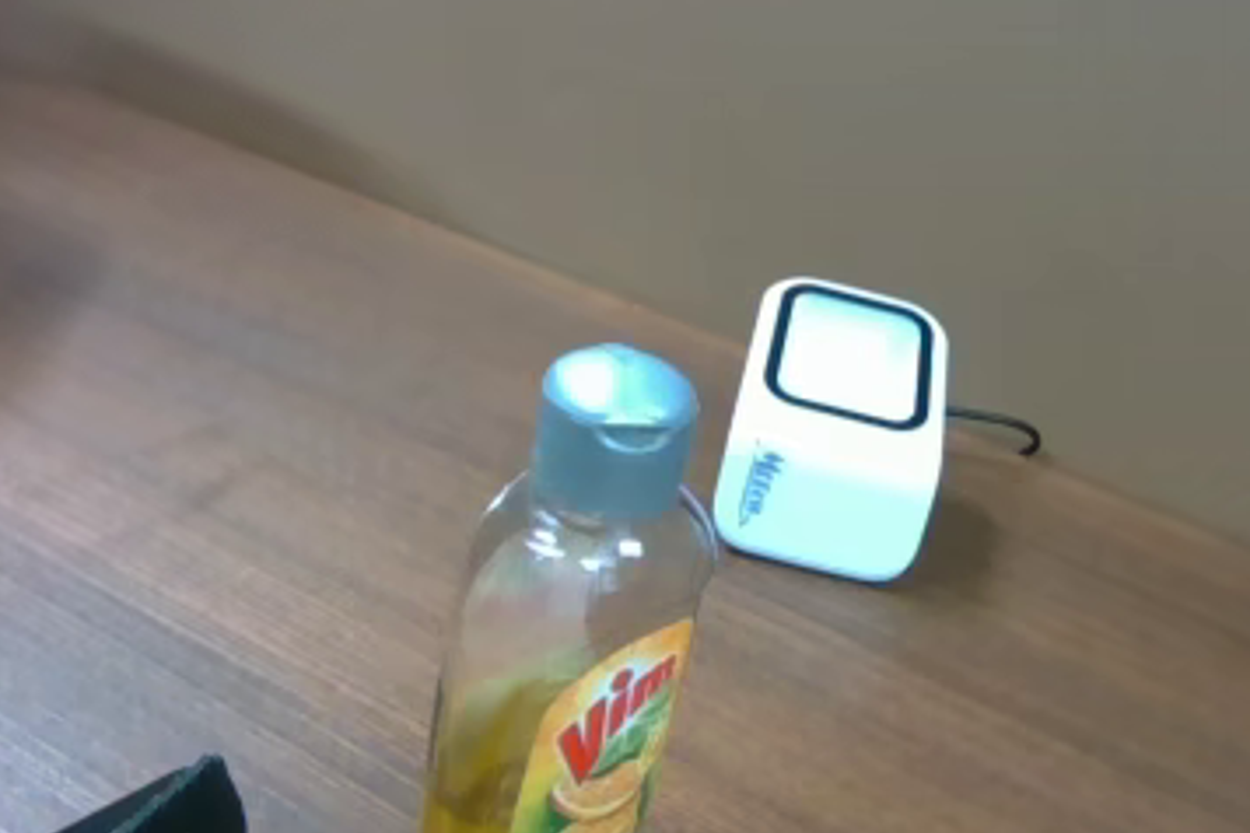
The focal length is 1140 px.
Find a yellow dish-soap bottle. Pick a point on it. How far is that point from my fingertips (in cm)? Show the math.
Where the fingertips would meet: at (788, 827), depth ≈ 9.5 cm
Yellow dish-soap bottle: at (596, 537), depth ≈ 22.6 cm
Ahead = object depth - fingertip depth = 22.6 - 9.5 = 13.1 cm
Right of the fingertips ≈ -3.8 cm
Down from the fingertips ≈ -1.0 cm
Straight-line distance = sqrt(ahead^2 + right^2 + down^2) = sqrt(13.1^2 + (-3.8)^2 + (-1.0)^2) = 13.7 cm
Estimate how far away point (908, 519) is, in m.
0.47
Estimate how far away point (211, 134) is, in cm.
81.3
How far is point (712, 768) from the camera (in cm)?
36.4
